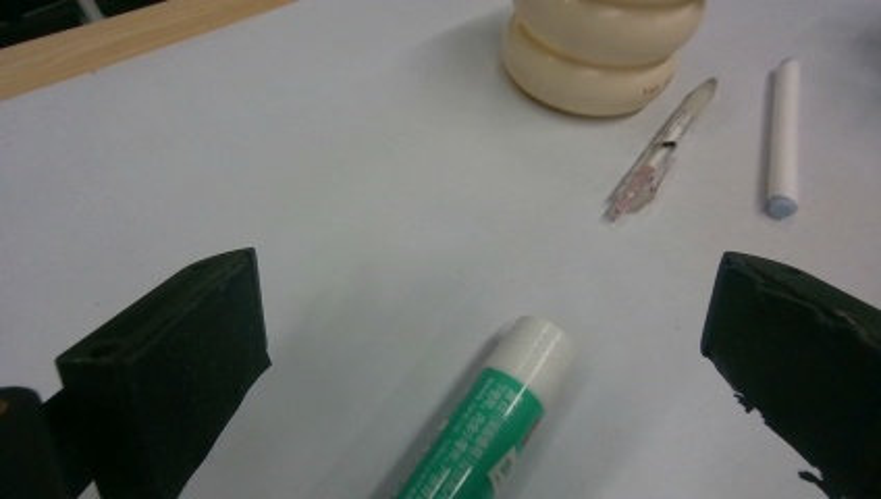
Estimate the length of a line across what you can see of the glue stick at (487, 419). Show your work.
True size ≈ 2.3 cm
Opposite edges: (461, 402), (525, 445)
Apparent size = √((525 - 461)² + (445 - 402)²) = 77 px
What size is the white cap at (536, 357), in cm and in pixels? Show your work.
True size ≈ 2.3 cm
Opposite edges: (507, 335), (564, 377)
Apparent size = √((564 - 507)² + (377 - 335)²) = 71 px
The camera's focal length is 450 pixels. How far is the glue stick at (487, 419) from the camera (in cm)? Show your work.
Depth = focal length · true size / apparent size = 450 · 2.3 / 77 = 13.4 cm
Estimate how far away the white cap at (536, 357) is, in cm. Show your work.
Depth = focal length · true size / apparent size = 450 · 2.3 / 71 = 14.6 cm
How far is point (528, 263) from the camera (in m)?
0.199
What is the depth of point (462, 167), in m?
0.233
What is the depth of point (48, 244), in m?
0.191
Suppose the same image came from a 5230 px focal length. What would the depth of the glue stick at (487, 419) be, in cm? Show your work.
Depth = focal length · true size / apparent size = 5230 · 2.3 / 77 = 156.2 cm
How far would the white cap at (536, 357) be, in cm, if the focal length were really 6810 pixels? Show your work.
Depth = focal length · true size / apparent size = 6810 · 2.3 / 71 = 220.6 cm
